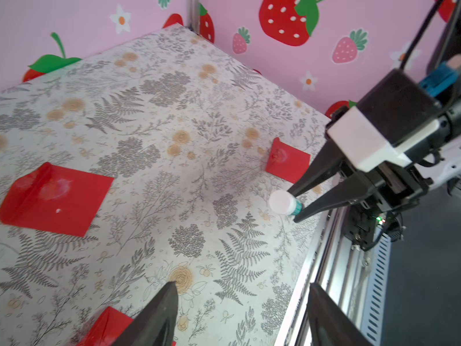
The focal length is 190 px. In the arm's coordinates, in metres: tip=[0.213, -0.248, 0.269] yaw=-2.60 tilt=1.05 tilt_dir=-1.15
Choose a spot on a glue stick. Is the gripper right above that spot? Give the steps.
Glue stick: at (284, 203)
Where the gripper would land: (214, 305)
Error right in the picture ≈ 0.044 m
Error up in the picture ≈ 0.069 m
Picture right, in the arm's axes = (cos(yaw), sin(yaw)) = (cos(-2.60), sin(-2.60)) = (-0.857, -0.516)
Picture up, in the arm's axes = (-sin(yaw), cos(yaw)) = (0.516, -0.857)
Move = error right × picture right + error up × picture up = 0.044 × (-0.857, -0.516) + 0.069 × (0.516, -0.857) = (-0.002, -0.082) m
Goal = tip + move = (0.213, -0.248) + (-0.002, -0.082) = (0.211, -0.330) m
Length of the move = √((-0.002)² + (-0.082)²) = 0.082 m
Lined up (within 0.02 m)? 0.082 ≥ 0.02, so no
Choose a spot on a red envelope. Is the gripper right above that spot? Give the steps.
Red envelope: at (53, 199)
Where the gripper would land: (214, 305)
Error right in the picture ≈ -0.283 m
Error up in the picture ≈ 0.141 m
Picture right, in the arm's axes = (cos(yaw), sin(yaw)) = (cos(-2.60), sin(-2.60)) = (-0.857, -0.516)
Picture up, in the arm's axes = (-sin(yaw), cos(yaw)) = (0.516, -0.857)
Move = error right × picture right + error up × picture up = -0.283 × (-0.857, -0.516) + 0.141 × (0.516, -0.857) = (0.315, 0.025) m
Goal = tip + move = (0.213, -0.248) + (0.315, 0.025) = (0.528, -0.223) m
Length of the move = √(0.315² + 0.025²) = 0.316 m
Lined up (within 0.02 m)? 0.316 ≥ 0.02, so no
